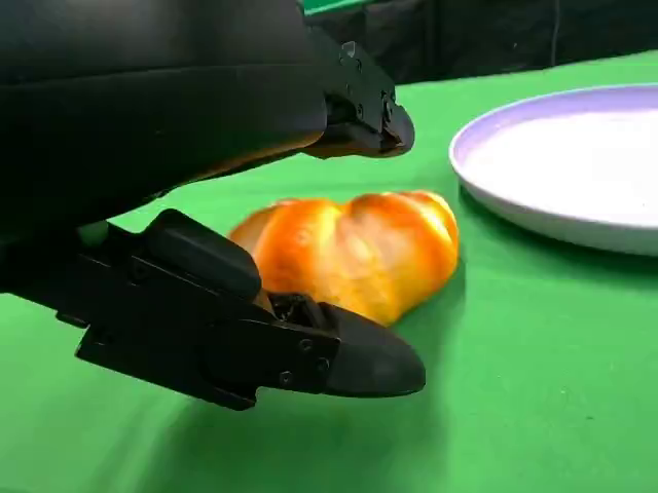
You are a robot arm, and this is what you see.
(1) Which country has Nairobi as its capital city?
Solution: Nairobi is the capital of Kenya.
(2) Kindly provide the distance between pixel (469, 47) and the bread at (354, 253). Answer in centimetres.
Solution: 82.8
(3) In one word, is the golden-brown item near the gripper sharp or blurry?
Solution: Blurry
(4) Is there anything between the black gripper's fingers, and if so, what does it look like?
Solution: A golden-brown item that looks like a bread roll is between the fingers.
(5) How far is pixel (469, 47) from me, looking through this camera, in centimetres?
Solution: 81.4
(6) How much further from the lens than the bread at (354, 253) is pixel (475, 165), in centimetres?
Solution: 11.2
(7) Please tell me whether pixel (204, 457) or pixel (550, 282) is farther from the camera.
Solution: pixel (550, 282)
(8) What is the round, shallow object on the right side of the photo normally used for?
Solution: It is normally used for serving or holding food.
